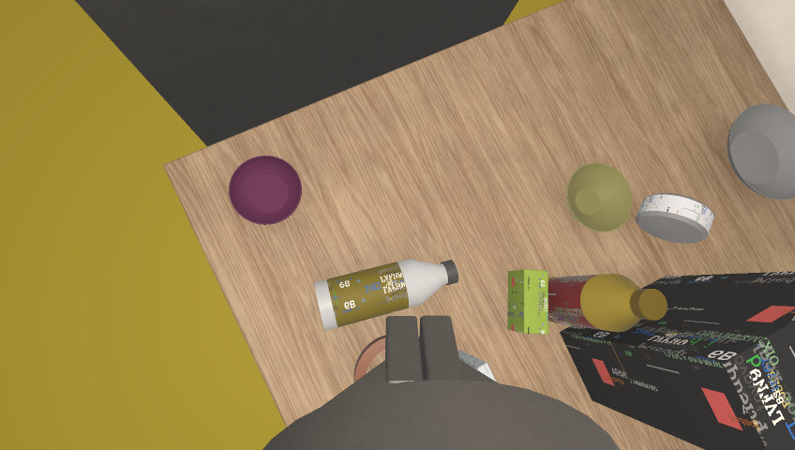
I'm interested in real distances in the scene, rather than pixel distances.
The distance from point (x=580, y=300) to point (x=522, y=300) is 73 millimetres.
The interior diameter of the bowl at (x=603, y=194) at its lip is 95 millimetres.
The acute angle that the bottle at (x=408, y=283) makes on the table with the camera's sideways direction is 15°.
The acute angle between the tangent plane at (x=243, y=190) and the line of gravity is 59°.
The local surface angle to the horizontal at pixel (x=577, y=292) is 90°.
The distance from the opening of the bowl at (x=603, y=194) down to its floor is 28 millimetres.
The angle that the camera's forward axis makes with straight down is 12°.
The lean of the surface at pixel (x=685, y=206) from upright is 66°.
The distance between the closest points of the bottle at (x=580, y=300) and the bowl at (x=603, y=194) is 69 millimetres.
